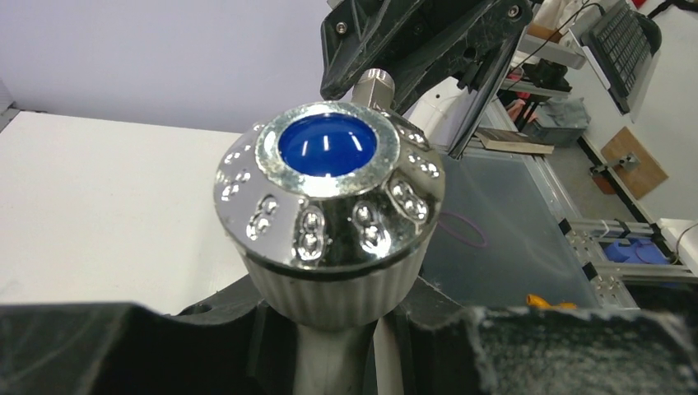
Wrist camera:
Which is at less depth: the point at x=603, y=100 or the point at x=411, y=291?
the point at x=411, y=291
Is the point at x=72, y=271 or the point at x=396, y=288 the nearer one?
the point at x=396, y=288
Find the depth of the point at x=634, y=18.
approx. 29 inches
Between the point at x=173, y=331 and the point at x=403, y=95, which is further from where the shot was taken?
the point at x=403, y=95
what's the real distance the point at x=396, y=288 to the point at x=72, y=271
approx. 26 inches
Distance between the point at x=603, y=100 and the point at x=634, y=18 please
approx. 83 inches
